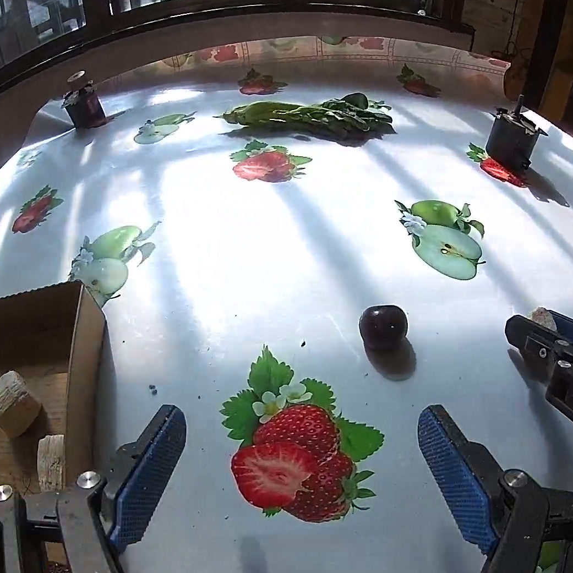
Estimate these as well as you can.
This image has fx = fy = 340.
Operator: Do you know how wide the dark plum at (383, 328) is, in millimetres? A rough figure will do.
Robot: About 27 mm across.
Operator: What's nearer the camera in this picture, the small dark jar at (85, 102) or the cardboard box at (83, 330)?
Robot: The cardboard box is closest.
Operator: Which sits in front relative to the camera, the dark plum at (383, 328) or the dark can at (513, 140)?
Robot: The dark plum is nearer.
